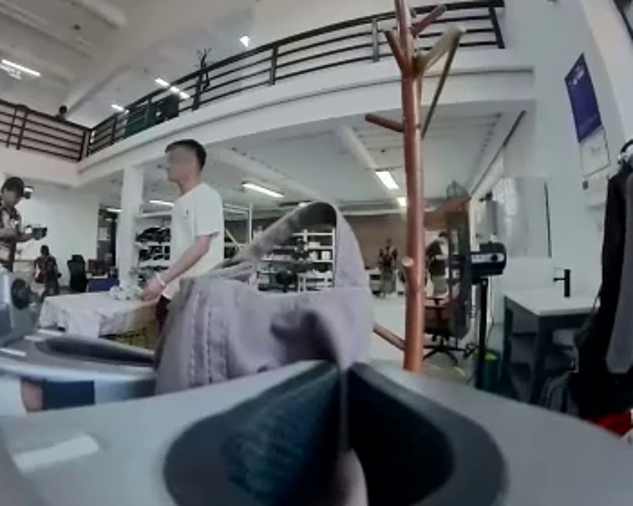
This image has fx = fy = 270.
If you stretched a string from point x=154, y=62 straight to point x=141, y=228, how long would it be, in feet? No need to be exact. 9
Check whether the distance from the camera to point x=279, y=56 is below 20 feet. Yes
Next, the distance between point x=454, y=358 and point x=281, y=183. Use feet. No need to be exact. 12
Point x=154, y=62 closer than 30 feet to the lens? Yes
